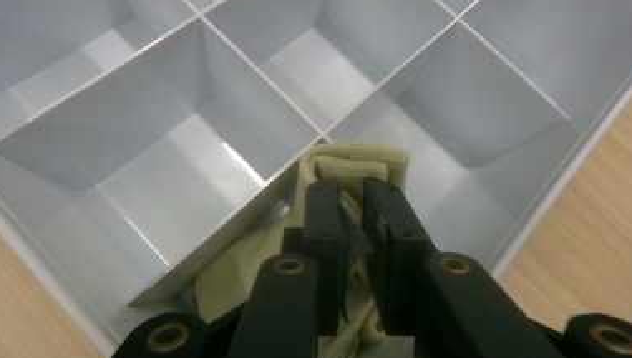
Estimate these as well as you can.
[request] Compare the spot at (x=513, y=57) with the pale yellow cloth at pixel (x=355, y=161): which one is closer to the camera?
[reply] pale yellow cloth at pixel (x=355, y=161)
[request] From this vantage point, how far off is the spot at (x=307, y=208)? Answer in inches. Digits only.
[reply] 3.3
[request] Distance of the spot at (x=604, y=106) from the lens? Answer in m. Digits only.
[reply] 0.120
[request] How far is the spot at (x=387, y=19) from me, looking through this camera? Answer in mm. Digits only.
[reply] 168
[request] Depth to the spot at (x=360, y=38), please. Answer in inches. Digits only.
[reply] 7.5
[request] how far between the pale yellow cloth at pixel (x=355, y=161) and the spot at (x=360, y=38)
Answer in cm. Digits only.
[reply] 11.1
